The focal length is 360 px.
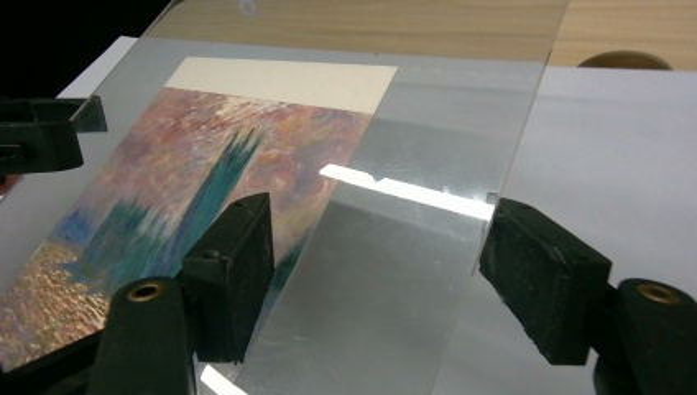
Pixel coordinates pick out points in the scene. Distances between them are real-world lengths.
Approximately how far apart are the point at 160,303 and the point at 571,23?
0.288 metres

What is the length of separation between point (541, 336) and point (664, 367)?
27 mm

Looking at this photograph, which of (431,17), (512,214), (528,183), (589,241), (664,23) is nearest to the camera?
(512,214)

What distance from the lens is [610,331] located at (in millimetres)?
64

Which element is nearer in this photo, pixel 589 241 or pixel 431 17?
pixel 589 241

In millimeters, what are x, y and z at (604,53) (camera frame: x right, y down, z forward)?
(157, -88, 217)

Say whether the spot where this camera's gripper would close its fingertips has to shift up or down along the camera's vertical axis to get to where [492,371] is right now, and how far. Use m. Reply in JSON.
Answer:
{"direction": "down", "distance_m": 0.061}

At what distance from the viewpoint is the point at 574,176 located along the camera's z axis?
165 millimetres

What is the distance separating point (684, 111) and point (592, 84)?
40mm

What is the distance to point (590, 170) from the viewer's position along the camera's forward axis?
6.45 inches

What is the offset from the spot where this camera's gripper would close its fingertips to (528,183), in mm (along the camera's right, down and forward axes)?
(78, -13, 59)

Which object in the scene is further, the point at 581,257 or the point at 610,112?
the point at 610,112

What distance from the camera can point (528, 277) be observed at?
0.080 metres

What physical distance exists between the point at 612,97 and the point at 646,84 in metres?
0.015

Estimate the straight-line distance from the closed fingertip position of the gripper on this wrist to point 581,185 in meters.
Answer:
0.110

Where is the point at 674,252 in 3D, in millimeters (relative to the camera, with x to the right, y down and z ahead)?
(126, 21, 137)

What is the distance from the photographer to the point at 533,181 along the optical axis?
0.171 metres

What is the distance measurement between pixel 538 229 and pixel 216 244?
0.227ft

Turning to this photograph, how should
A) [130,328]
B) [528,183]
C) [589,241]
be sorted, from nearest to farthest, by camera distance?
[130,328] → [589,241] → [528,183]

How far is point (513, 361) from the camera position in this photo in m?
0.137

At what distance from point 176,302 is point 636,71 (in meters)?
0.226

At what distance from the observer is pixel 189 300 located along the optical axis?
0.214 feet

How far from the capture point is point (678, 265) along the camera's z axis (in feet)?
0.441

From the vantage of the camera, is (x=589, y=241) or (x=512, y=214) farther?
(x=589, y=241)

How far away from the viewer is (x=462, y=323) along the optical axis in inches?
5.92

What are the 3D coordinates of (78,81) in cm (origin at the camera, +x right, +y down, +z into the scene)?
(-33.9, -14.5, 44.5)

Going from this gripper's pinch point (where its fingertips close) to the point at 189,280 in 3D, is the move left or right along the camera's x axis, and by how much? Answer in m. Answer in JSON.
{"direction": "left", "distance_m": 0.038}
